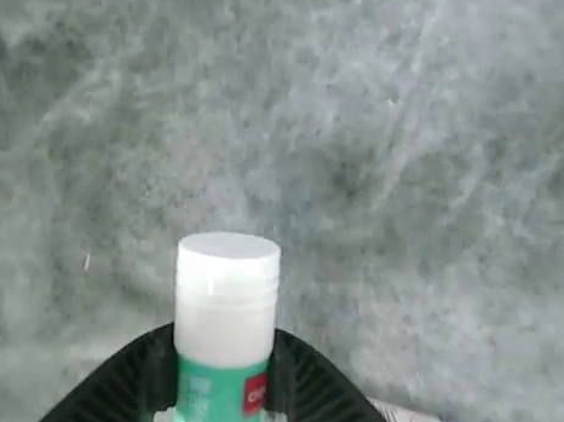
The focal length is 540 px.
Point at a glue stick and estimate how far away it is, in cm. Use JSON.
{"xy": [226, 287], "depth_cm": 11.3}
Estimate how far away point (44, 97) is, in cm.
13.4
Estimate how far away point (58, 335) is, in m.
0.164
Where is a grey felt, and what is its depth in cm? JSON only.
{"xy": [418, 126], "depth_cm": 13.5}
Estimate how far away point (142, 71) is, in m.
0.131
